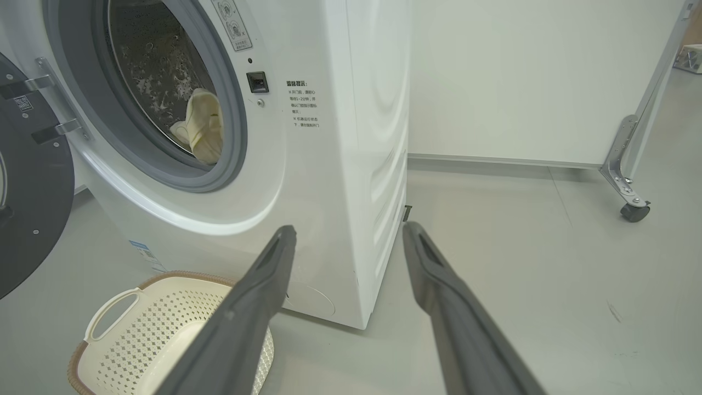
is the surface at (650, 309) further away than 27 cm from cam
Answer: Yes.
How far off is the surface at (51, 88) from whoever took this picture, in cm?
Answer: 41.1 cm or so.
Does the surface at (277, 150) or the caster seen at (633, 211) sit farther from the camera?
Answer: The caster seen at (633, 211).
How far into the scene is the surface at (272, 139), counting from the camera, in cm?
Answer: Its depth is about 33.5 cm.
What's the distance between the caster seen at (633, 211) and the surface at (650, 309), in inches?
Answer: Estimated: 12.1 in.
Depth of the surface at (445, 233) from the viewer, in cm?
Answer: Its depth is about 74.8 cm.
